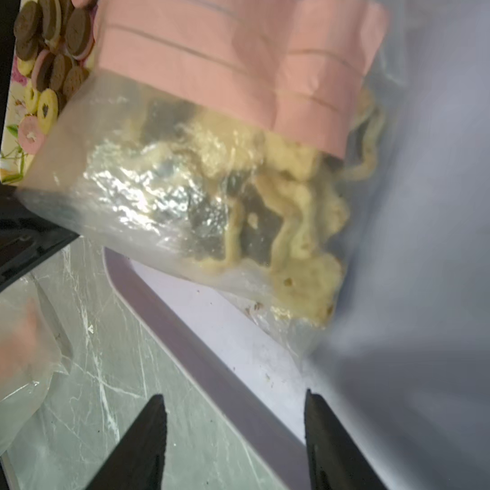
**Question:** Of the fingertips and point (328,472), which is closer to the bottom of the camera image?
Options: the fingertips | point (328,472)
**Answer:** point (328,472)

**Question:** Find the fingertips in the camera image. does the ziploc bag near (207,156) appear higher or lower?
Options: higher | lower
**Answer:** higher

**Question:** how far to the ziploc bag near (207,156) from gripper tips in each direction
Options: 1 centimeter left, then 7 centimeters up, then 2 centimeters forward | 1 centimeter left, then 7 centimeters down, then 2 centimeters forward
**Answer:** 1 centimeter left, then 7 centimeters up, then 2 centimeters forward

